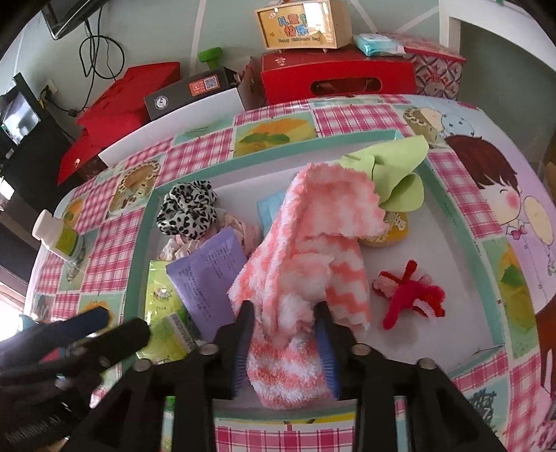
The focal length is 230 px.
### Report the point-to-point distance between the pink-and-white fuzzy cloth near (310, 253) and the teal tray near (458, 223).
About 0.128 metres.

### Estimate the distance between the camera and the red yarn toy near (410, 295).
About 0.121 metres.

### what's the real distance the point at (348, 242) to the red yarn toy near (410, 295)
About 0.054 metres.

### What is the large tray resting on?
A patterned, checkered tablecloth

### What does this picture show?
A gripper's black fingers are in front of a tray of assorted cloths and small items on a patterned tablecloth, with boxes behind it.

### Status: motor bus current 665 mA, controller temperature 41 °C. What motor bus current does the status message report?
The motor bus current is 665 mA.

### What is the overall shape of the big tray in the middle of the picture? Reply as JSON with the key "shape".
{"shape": "rounded rectangle"}

### Need the farther of the point at (135, 128) and the pink-and-white fuzzy cloth near (310, 253) from the camera.
The point at (135, 128).

